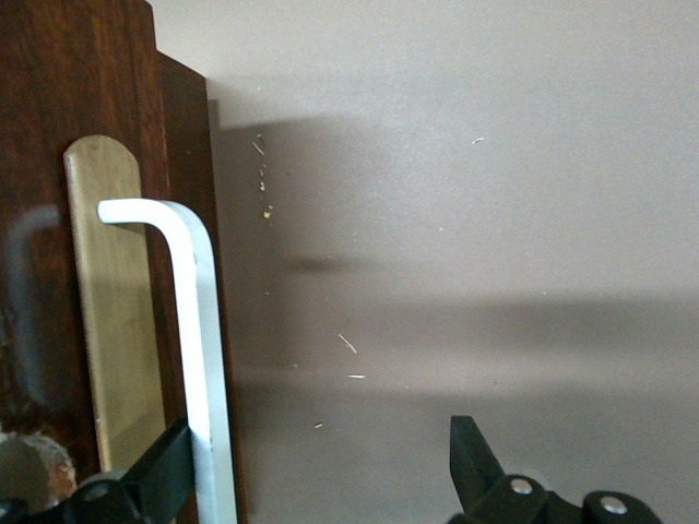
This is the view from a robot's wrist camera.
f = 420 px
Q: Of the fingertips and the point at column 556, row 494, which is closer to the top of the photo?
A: The fingertips.
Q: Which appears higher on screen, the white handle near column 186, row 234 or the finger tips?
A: The white handle near column 186, row 234.
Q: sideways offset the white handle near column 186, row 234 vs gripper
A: 4.2 cm left.
